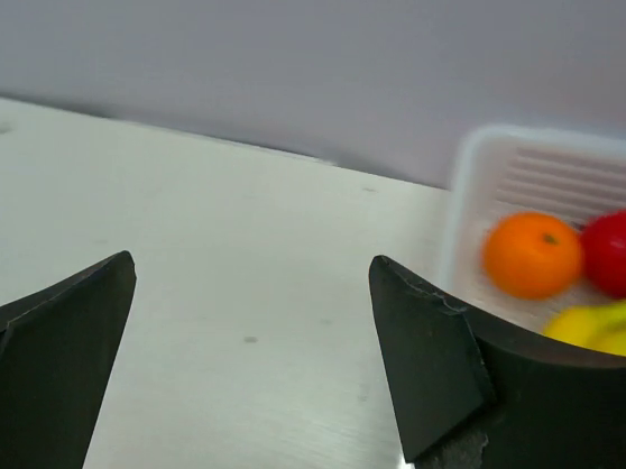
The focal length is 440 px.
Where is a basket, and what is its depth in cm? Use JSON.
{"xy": [564, 174], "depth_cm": 38.1}
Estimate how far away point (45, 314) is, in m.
0.093
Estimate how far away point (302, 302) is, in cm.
43.1
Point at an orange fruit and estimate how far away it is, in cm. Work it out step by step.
Position in the image: (532, 256)
Edges: (532, 212), (532, 299)
Span in pixels = 299 - 212 = 87 px
Physical span: about 7.3 cm
Depth = focal length * physical span / span in pixels = 440 * 7.3 / 87 = 36.9 cm
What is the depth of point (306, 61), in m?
0.414
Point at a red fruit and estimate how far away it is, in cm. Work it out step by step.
Position in the image: (604, 238)
Edges: (604, 215), (604, 292)
Span in pixels = 292 - 215 = 77 px
Physical span: about 6.5 cm
Depth = focal length * physical span / span in pixels = 440 * 6.5 / 77 = 37.1 cm
